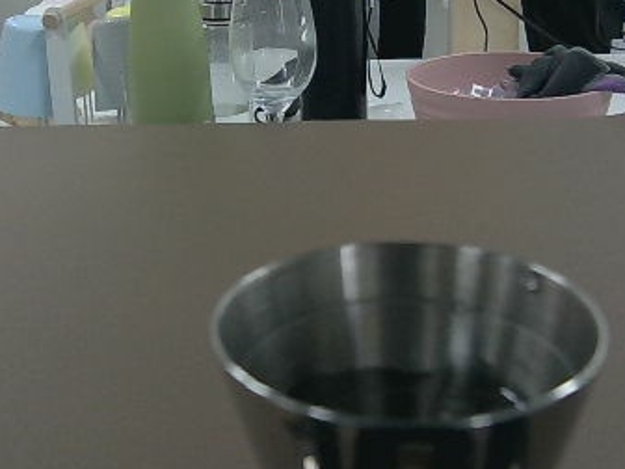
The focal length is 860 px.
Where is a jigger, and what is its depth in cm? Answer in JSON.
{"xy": [410, 376], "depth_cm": 20.9}
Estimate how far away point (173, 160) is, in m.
0.587
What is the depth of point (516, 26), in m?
1.243
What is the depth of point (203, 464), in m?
0.290
